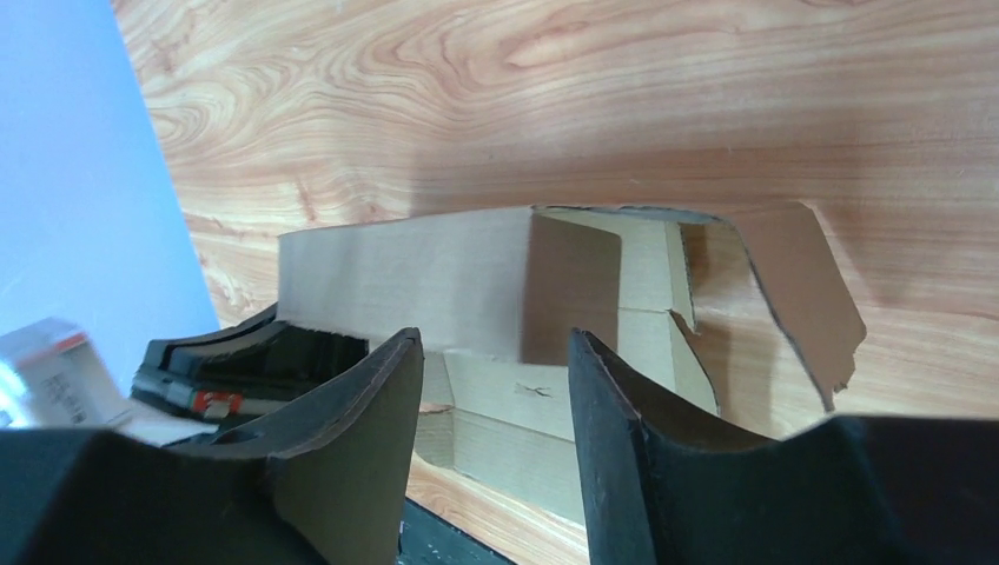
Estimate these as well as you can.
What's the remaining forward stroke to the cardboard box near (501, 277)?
About 1.9cm.

